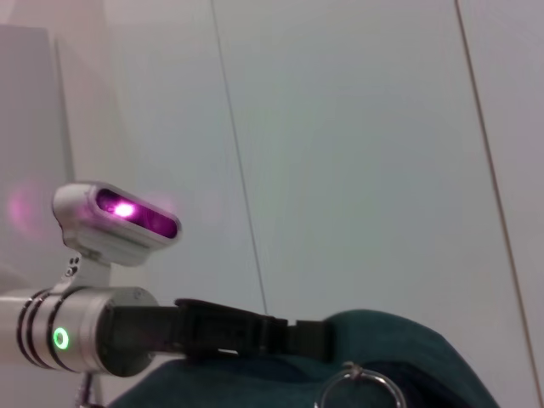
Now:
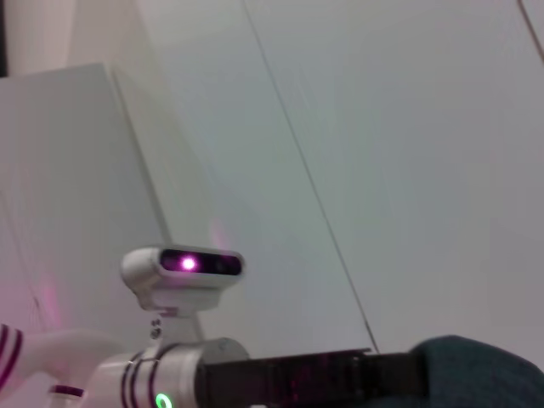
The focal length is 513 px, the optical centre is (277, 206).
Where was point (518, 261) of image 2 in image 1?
[421, 277]
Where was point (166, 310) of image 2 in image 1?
[88, 252]
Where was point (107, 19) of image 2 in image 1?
out of view
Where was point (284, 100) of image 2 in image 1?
[232, 95]
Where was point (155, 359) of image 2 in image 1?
[61, 297]
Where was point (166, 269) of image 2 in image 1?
[101, 208]
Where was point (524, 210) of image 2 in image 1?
[435, 231]
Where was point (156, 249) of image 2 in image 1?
[94, 186]
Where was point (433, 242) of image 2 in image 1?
[348, 251]
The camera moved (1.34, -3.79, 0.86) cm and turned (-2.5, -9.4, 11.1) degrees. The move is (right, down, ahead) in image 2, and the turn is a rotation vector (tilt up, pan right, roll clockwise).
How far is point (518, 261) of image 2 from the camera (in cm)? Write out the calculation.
Match in image 1: (421, 277)
Lens distortion: small
Without the rotation = (421, 277) rotated by (2.5, 9.4, -11.1) degrees = (526, 219)
Disparity in y = 219 - 261 = -42 px
Pixels from centre = 219 - 206 = 13 px
Depth = (focal length · move down - pixels from centre · move ahead) / disparity = (513 · (-3.79) - 13 · 0.86) / (-42) = (-1944.27 - 11.18) / (-42) = -1955.45 / (-42) = 46.6 cm
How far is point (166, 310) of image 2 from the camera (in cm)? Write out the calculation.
Match in image 1: (88, 252)
Lens distortion: small
Without the rotation = (88, 252) rotated by (2.5, 9.4, -11.1) degrees = (188, 254)
Disparity in y = 254 - 310 = -56 px
Pixels from centre = 254 - 206 = 48 px
Depth = (focal length · move down - pixels from centre · move ahead) / disparity = (513 · (-3.79) - 48 · 0.86) / (-56) = (-1944.27 - 41.28) / (-56) = -1985.55 / (-56) = 35.5 cm
